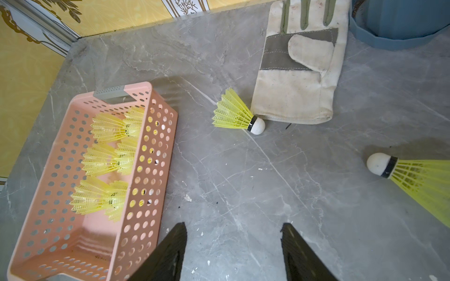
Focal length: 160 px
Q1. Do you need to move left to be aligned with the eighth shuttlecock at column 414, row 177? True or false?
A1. false

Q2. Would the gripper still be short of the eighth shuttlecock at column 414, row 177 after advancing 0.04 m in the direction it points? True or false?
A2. true

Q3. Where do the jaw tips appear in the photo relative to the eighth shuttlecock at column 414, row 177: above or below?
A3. below

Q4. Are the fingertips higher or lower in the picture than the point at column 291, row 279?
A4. higher

